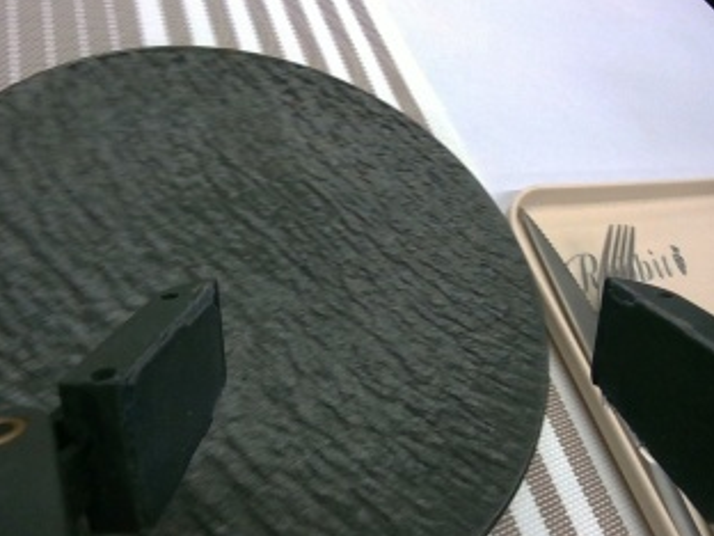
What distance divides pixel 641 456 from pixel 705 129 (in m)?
0.326

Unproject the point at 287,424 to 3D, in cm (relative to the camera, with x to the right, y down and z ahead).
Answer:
(-2.1, 4.7, 15.1)

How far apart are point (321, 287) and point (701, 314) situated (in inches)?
4.92

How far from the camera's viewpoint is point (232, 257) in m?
0.179

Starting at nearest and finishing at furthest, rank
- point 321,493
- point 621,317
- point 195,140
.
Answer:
point 621,317
point 321,493
point 195,140

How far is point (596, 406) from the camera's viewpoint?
203mm

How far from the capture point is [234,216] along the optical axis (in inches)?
7.40

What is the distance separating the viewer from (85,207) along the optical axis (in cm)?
16.6

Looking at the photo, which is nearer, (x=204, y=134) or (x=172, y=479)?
(x=172, y=479)

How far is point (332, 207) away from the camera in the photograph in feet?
0.671

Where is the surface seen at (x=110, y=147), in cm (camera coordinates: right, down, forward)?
(-8.7, -4.3, 17.8)

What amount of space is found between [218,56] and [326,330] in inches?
4.95

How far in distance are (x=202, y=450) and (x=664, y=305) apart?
0.391 feet

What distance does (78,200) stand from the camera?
0.166 metres

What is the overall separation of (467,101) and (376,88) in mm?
62

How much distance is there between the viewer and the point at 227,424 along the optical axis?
0.477 feet

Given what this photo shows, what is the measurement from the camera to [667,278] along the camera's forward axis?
0.270 m

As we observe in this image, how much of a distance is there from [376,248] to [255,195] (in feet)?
0.170

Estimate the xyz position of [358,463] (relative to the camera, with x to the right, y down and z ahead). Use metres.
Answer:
(0.000, 0.058, 0.148)

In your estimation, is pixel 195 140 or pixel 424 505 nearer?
pixel 424 505

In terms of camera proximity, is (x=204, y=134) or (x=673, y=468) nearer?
(x=673, y=468)

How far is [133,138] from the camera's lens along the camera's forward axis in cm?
18.4

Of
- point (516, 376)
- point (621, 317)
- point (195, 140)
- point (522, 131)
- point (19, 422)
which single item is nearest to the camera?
point (19, 422)
